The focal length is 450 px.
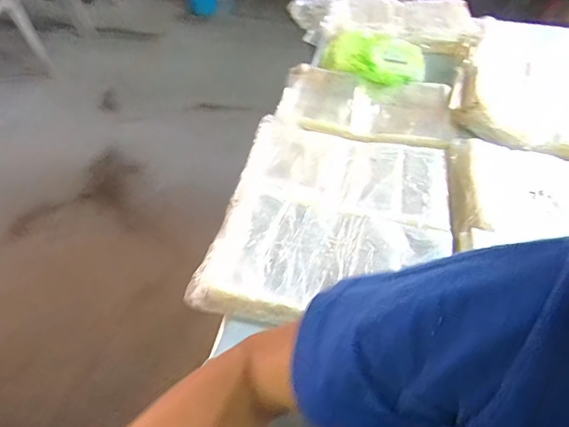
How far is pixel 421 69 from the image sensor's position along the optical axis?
1.172 meters

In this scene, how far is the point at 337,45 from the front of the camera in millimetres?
1290

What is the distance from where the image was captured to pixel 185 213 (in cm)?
209.9

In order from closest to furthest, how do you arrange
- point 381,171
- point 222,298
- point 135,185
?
1. point 222,298
2. point 381,171
3. point 135,185

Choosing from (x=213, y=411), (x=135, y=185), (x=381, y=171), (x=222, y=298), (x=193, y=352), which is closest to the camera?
(x=213, y=411)

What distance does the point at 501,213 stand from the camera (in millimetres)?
835

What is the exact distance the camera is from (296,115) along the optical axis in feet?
3.220

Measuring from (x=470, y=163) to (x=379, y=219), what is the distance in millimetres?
253

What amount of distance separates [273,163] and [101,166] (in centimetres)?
160.9

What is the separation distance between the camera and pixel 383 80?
3.670 feet

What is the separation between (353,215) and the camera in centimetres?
80.6

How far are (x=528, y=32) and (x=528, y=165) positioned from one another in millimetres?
798

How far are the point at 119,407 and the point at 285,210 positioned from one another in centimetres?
138.9

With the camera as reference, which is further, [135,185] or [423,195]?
[135,185]

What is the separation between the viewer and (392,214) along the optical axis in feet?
2.647

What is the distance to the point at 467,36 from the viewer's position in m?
1.294

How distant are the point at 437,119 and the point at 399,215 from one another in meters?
0.326

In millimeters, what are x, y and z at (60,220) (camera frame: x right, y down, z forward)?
(-973, 29, 1960)

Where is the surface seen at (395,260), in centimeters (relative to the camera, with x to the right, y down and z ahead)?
(18.2, 7.7, 73.7)

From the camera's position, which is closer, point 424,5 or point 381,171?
point 381,171

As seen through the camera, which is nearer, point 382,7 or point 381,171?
point 381,171

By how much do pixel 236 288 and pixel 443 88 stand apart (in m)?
0.731

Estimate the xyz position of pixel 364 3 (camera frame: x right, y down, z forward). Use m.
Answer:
(0.249, -0.650, 1.396)
